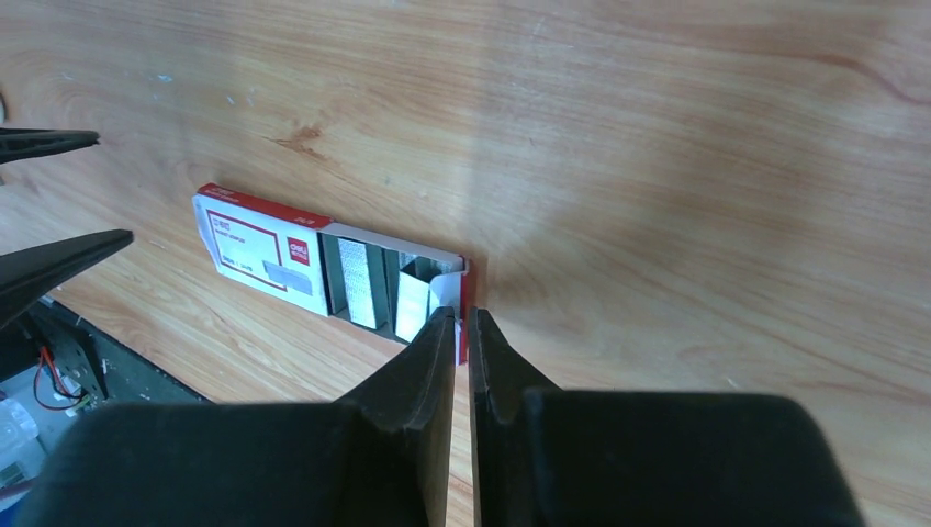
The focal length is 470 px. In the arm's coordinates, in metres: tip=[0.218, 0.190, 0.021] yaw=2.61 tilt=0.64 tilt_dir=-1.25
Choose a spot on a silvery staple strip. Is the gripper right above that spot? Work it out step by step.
Silvery staple strip: at (360, 255)
Spot straight below the gripper: (475, 300)
Gap right in the image: about -0.039 m
Gap up in the image: about 0.012 m
Image right, in the arm's axes = (cos(yaw), sin(yaw)) = (cos(2.61), sin(2.61)) = (-0.862, 0.507)
Image up, in the arm's axes = (-sin(yaw), cos(yaw)) = (-0.507, -0.862)
Move = gap right * image right + gap up * image up = -0.039 * (-0.862, 0.507) + 0.012 * (-0.507, -0.862) = (0.028, -0.030) m
Target = tip + move = (0.218, 0.190) + (0.028, -0.030) = (0.246, 0.160) m
Distance to move = sqrt(0.028^2 + (-0.030)^2) = 0.041 m
Lined up (within 0.02 m)? 0.041 >= 0.02, so no
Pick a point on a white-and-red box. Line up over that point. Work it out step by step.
White-and-red box: at (262, 236)
Spot straight below the gripper: (475, 300)
Gap right in the image: about -0.085 m
Gap up in the image: about 0.011 m
Image right, in the arm's axes = (cos(yaw), sin(yaw)) = (cos(2.61), sin(2.61)) = (-0.862, 0.507)
Image up, in the arm's axes = (-sin(yaw), cos(yaw)) = (-0.507, -0.862)
Move = gap right * image right + gap up * image up = -0.085 * (-0.862, 0.507) + 0.011 * (-0.507, -0.862) = (0.068, -0.053) m
Target = tip + move = (0.218, 0.190) + (0.068, -0.053) = (0.286, 0.137) m
Distance to move = sqrt(0.068^2 + (-0.053)^2) = 0.086 m
Already lined up (within 0.02 m)? 0.086 >= 0.02, so no
